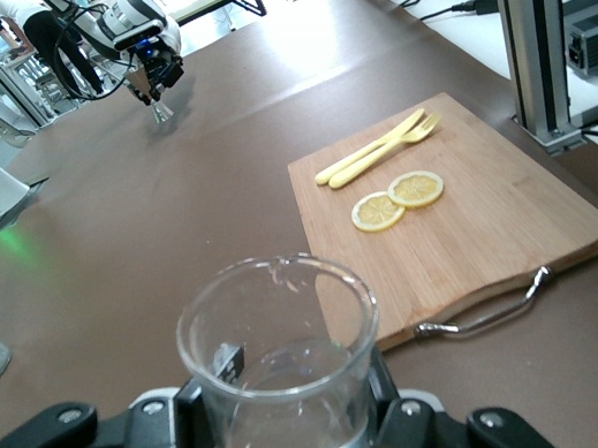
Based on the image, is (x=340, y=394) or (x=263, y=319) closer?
(x=340, y=394)

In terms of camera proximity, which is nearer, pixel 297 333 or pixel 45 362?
pixel 297 333

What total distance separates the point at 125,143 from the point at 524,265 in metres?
0.94

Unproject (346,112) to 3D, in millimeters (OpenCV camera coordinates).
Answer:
(75, -177, 696)

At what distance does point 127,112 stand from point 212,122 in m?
0.47

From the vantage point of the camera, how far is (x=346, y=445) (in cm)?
11.7

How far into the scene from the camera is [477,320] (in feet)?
1.10

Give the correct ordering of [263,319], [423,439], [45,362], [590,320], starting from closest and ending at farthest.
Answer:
[423,439]
[263,319]
[590,320]
[45,362]

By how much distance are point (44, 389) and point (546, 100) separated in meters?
0.61

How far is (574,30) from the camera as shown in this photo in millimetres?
492

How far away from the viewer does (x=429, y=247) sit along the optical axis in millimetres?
392

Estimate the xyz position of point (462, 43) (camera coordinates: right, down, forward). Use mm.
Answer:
(274, -303, 716)

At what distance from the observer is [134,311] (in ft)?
1.79

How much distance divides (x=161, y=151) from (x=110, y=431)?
33.85 inches

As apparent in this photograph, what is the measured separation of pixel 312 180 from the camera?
1.818ft

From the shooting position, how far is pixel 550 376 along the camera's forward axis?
11.30 inches

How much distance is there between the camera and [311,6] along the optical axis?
1.30 metres
